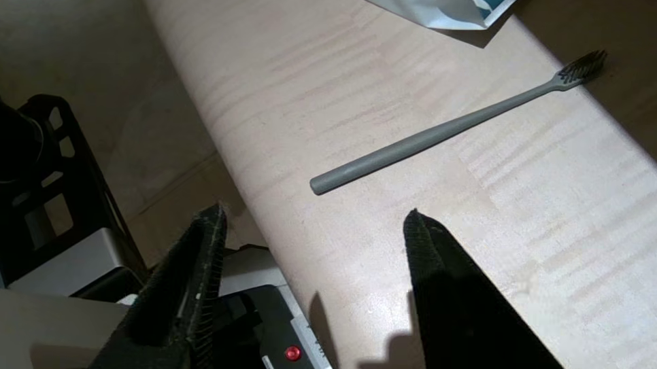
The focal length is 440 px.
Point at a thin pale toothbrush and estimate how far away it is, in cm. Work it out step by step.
Pixel: (440, 134)
Edge pixels: (313, 192), (604, 60)
Size in the image = √((604 - 313)² + (192 - 60)²) = 320 px
Real size ≈ 17.6 cm
Depth = focal length · real size / size in the image = 440 · 17.6 / 320 = 24.2 cm
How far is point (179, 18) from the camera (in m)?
0.36
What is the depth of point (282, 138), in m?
0.30
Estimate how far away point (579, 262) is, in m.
0.23
